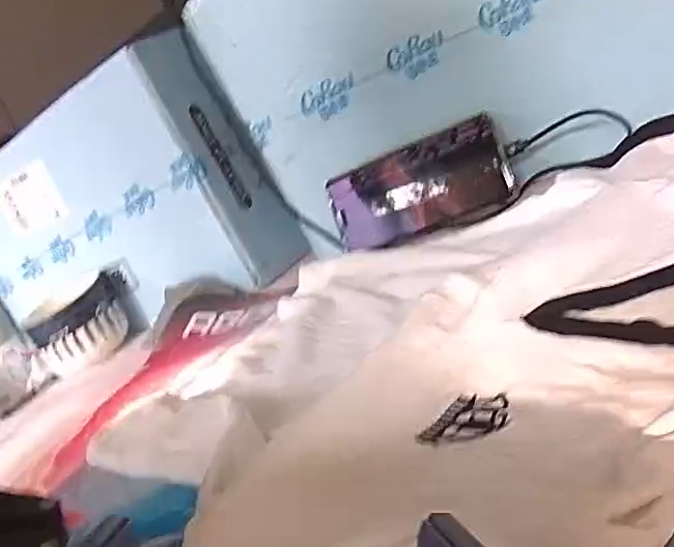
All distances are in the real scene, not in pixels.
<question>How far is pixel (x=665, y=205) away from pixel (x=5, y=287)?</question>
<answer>It's about 86.3 centimeters.</answer>
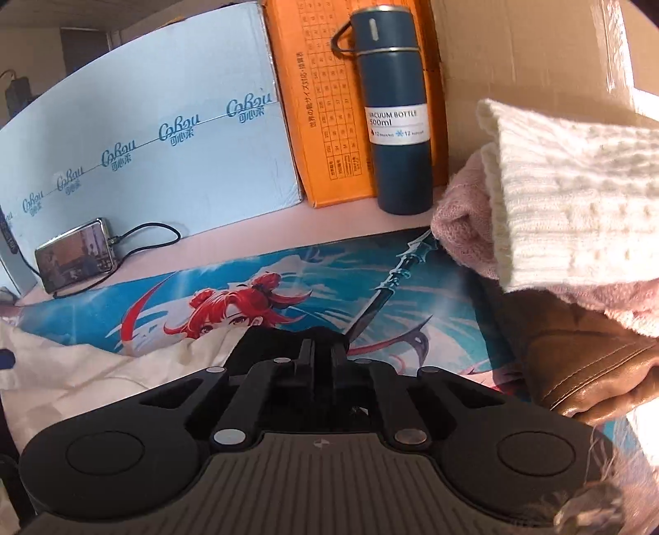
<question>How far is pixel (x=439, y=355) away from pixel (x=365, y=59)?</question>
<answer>It's about 26.0 centimeters.</answer>
